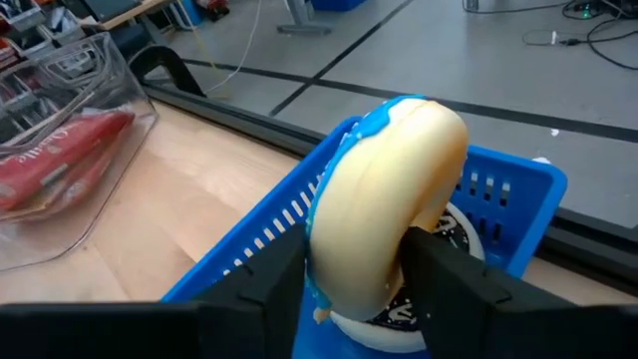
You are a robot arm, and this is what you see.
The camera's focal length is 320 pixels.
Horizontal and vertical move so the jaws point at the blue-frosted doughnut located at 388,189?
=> right 0.008 meters and up 0.023 meters
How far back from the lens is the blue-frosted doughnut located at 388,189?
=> about 0.086 meters
